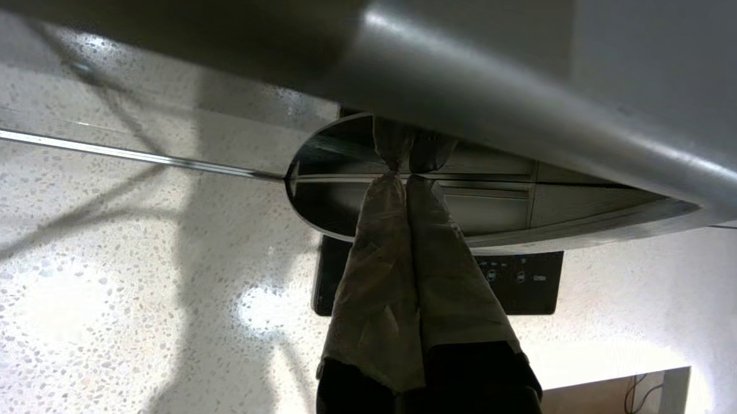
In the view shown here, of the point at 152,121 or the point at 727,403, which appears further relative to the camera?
the point at 727,403

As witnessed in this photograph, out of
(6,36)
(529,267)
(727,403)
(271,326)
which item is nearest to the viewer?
(6,36)

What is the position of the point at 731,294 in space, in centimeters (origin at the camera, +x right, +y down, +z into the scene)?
(64.3, 15.5, 71.8)

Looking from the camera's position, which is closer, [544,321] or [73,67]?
[73,67]

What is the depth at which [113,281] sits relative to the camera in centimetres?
27.6

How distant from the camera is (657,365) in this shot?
631 mm

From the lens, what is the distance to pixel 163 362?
0.294 metres

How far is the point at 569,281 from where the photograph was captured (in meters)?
0.522

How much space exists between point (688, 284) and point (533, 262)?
39.3 cm

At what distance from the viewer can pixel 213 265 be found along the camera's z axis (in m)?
0.305

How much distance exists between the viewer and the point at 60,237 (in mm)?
260

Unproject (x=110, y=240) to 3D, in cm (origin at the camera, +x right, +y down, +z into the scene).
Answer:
(-17.4, 2.2, 27.4)

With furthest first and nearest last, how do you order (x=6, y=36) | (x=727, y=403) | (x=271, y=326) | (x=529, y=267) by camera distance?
(x=727, y=403)
(x=529, y=267)
(x=271, y=326)
(x=6, y=36)

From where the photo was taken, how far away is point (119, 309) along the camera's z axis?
0.279 meters

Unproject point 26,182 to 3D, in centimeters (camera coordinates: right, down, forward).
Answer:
(-21.2, -1.5, 25.0)

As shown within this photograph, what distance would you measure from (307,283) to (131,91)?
190mm

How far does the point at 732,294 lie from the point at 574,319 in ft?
1.376

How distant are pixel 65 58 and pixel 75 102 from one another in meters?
0.027

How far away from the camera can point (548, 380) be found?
1.684ft

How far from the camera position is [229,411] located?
0.318 metres

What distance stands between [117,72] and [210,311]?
0.178 metres

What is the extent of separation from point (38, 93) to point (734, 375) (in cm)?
108.1

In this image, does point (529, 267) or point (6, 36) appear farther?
point (529, 267)
